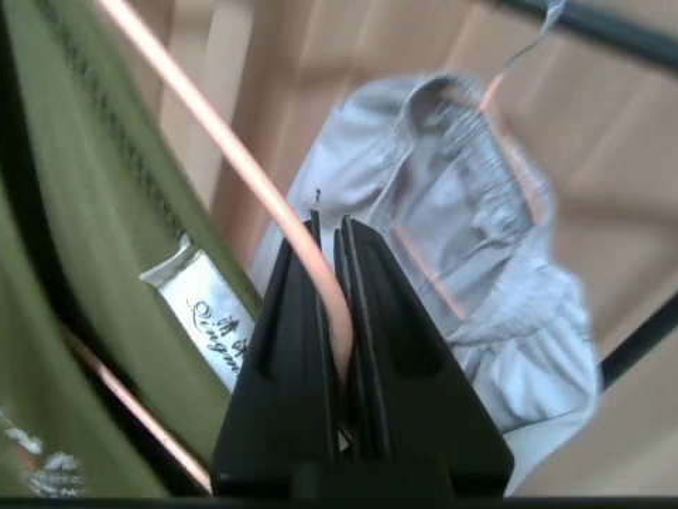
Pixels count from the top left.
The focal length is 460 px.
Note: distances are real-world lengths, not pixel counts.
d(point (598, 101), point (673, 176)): 10.8 centimetres
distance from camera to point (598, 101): 50.6 centimetres
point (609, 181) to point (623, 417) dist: 36.5 centimetres
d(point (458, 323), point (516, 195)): 10.7 centimetres
